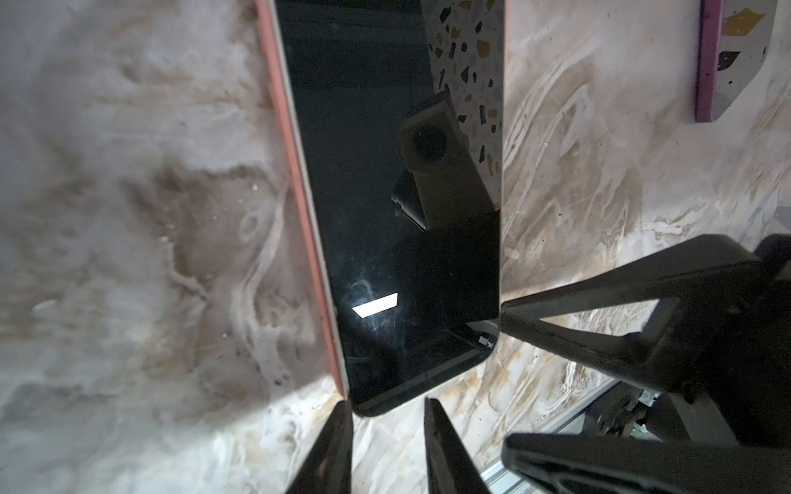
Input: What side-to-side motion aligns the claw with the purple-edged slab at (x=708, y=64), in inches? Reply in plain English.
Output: The arm's lateral step to align the jaws with the purple-edged slab at (x=708, y=64) is 7.5 inches right.
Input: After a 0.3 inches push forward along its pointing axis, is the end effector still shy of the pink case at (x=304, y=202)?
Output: yes
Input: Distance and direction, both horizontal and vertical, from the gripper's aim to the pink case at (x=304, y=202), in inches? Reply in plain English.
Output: The horizontal and vertical correction to target the pink case at (x=304, y=202) is 1.0 inches left and 2.6 inches up.
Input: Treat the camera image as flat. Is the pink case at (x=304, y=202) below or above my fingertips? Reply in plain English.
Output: In the camera image, the pink case at (x=304, y=202) is above the fingertips.
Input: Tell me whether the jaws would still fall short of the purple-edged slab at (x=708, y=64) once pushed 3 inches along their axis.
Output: yes
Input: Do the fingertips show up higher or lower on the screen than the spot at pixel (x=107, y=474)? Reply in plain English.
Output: The fingertips are higher in the 2D image.
